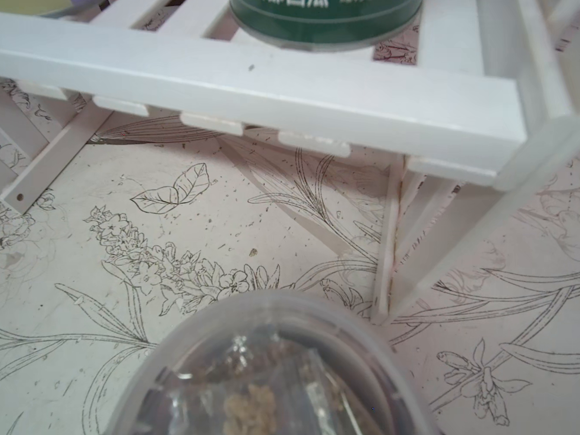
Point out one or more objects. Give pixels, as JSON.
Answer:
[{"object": "clear plastic container", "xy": [271, 395]}]

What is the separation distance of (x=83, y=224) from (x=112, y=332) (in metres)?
0.090

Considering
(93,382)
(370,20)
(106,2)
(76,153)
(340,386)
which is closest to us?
(340,386)

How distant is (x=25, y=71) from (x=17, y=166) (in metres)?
0.232

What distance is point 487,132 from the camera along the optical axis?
2.52 inches

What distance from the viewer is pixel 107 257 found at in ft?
0.673

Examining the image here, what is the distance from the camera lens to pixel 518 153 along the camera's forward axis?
0.066m

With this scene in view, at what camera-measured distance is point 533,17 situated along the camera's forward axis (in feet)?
0.254

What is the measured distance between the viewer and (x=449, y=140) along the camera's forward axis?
0.219ft

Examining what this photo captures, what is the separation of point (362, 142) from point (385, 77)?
1.6cm

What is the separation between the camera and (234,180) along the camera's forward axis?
0.241m

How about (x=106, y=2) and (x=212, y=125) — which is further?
(x=106, y=2)

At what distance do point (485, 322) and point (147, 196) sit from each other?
0.824 ft

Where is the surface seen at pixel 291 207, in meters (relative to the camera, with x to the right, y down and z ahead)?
(0.001, -0.007, 0.226)

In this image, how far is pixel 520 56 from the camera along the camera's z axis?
7.5 centimetres

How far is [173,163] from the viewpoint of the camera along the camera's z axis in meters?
0.251

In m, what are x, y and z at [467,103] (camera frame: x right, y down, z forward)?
(0.040, -0.024, 0.069)

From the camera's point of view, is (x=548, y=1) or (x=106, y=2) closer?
(x=548, y=1)
